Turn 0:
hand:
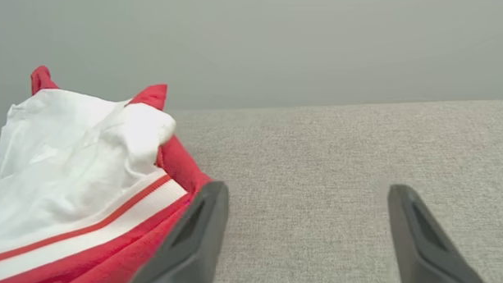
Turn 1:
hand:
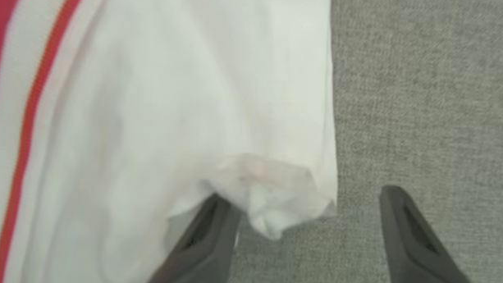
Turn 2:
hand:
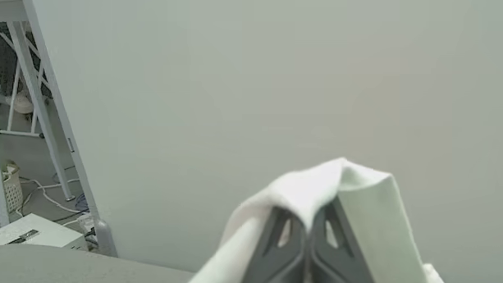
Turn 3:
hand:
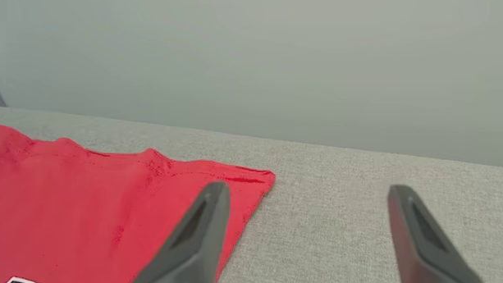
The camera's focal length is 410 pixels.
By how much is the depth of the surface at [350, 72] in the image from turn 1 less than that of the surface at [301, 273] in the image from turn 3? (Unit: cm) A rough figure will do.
16

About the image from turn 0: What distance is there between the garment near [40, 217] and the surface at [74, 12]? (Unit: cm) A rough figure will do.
51

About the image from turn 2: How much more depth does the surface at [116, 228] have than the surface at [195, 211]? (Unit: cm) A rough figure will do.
15

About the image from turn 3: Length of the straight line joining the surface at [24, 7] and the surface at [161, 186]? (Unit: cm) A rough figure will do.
50

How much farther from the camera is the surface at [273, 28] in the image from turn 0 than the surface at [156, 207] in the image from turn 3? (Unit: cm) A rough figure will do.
23

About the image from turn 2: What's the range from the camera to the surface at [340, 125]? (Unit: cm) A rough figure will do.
61

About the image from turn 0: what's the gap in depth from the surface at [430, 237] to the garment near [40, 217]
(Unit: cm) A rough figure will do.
12

